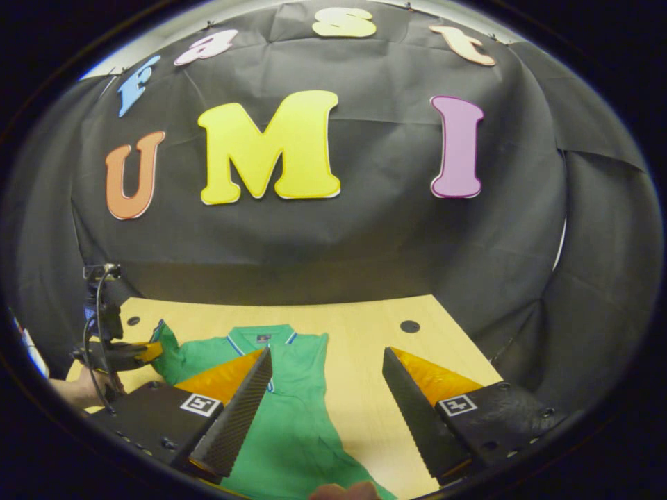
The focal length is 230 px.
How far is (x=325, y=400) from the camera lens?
323mm

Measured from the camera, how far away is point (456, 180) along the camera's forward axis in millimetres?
470

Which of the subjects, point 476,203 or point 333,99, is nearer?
point 333,99

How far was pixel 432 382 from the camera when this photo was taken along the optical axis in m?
0.088

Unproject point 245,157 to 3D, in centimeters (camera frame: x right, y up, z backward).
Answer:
(-20.3, 24.8, -44.8)

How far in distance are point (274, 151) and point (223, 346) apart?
53.3 centimetres

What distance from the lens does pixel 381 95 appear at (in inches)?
16.07

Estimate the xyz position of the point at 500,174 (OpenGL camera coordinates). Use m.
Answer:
(0.475, 0.247, -0.461)

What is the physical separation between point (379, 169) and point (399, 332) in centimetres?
45.2

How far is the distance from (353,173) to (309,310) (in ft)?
1.415

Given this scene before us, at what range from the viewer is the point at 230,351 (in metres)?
0.425

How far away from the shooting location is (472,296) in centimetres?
59.2

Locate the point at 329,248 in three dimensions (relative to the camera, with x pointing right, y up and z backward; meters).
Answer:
(-0.009, 0.003, -0.536)

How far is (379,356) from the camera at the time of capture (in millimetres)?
436

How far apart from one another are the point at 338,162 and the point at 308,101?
0.635 ft

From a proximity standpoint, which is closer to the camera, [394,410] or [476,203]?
[394,410]

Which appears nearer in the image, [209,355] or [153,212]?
[209,355]

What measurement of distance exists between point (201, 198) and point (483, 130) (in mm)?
770

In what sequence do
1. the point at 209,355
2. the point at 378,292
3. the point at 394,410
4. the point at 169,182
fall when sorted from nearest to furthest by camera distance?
the point at 394,410
the point at 209,355
the point at 169,182
the point at 378,292

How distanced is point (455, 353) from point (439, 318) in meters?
0.152

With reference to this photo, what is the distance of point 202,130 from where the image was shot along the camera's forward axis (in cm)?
41.4

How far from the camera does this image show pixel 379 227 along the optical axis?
1.712 ft

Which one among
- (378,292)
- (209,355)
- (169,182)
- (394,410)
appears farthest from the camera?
(378,292)
